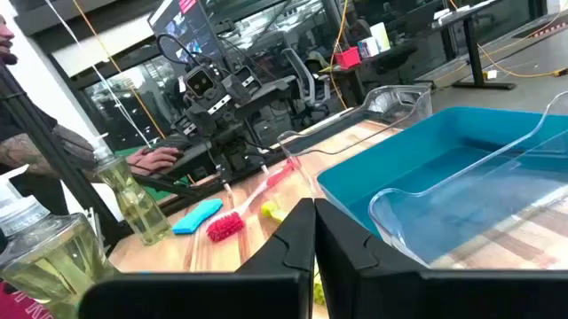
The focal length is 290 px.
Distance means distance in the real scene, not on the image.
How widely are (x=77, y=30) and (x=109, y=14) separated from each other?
398 mm

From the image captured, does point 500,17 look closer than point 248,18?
No

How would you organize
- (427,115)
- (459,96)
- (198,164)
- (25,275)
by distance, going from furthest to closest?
(459,96) > (198,164) > (427,115) > (25,275)

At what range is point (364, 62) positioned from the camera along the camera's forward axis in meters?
2.282

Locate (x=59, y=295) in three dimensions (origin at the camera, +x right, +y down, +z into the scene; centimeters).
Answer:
(-17.7, 10.5, 21.8)

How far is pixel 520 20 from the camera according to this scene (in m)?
4.019

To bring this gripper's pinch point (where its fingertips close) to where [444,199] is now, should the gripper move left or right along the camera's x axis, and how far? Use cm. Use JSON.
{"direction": "right", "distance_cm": 13.3}

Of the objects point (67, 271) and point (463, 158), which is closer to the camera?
point (67, 271)

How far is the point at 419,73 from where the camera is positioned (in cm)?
402.0

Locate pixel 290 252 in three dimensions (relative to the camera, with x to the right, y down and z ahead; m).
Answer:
(0.000, 0.021, 0.065)

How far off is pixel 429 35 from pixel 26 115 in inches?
106.15

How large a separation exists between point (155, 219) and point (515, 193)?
2.056ft

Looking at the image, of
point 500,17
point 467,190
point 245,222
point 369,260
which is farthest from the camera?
point 500,17

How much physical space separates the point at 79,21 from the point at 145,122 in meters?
1.284

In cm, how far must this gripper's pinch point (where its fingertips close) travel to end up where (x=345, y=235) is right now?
3.5

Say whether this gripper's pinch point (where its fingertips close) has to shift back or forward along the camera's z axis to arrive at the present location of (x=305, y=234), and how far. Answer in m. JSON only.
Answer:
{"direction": "back", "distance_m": 0.034}

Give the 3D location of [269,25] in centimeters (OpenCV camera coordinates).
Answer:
(-26.0, -169.0, 361.9)

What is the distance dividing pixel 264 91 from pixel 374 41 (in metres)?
1.506

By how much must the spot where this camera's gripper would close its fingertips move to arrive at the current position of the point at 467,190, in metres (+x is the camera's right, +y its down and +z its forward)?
(0.158, 0.011, 0.163)

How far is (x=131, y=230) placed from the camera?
74.2cm

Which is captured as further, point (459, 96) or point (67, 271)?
point (459, 96)

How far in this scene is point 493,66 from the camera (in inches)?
125.79

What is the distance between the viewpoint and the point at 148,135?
359.0 centimetres

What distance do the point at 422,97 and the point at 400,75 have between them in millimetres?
3457

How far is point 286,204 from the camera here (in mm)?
542

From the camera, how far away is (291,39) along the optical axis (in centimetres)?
367.5

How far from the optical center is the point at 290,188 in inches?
23.44
